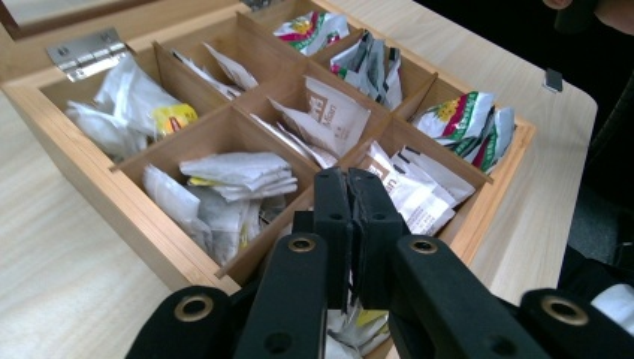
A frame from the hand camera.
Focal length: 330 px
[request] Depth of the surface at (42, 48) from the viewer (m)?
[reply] 0.169 m
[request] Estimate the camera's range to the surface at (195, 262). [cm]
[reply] 12.8 cm
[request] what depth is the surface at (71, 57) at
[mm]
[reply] 178 mm
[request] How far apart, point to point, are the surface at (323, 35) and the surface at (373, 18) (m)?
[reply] 0.213 m
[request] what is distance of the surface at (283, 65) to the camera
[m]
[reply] 0.234 m
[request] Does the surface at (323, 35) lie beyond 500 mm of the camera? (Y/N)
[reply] N
